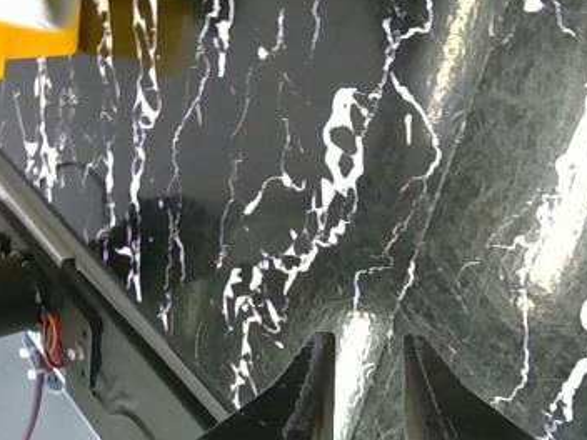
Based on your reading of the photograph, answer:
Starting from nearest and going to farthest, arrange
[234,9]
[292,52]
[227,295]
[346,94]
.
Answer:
[346,94] < [292,52] < [234,9] < [227,295]

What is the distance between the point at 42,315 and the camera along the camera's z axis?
547mm

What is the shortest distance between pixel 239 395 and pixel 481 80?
233mm

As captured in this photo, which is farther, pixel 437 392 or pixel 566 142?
pixel 566 142

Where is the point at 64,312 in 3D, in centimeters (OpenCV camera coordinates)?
(-17.7, 7.3, 53.0)

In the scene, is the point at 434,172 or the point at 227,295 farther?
the point at 227,295

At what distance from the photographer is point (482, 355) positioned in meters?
0.23

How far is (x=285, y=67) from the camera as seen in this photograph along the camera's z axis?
0.960 ft

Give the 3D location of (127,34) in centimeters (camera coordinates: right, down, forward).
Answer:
(-9.3, -10.6, 39.3)

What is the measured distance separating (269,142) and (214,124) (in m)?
0.04

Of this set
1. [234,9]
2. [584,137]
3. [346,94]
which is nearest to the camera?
[584,137]

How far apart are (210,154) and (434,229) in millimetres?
148

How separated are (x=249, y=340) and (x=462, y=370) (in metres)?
0.14

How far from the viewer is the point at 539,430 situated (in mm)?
221

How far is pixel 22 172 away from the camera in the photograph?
0.57 m

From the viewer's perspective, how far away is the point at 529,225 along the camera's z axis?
212mm

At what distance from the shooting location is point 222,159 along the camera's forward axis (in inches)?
13.51

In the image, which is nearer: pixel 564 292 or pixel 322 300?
pixel 564 292

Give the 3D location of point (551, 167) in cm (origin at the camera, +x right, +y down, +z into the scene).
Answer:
(8.2, -1.7, 20.2)

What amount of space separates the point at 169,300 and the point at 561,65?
0.29 meters

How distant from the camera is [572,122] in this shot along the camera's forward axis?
194 millimetres

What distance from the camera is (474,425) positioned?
8.8 cm

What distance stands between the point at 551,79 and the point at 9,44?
321 millimetres
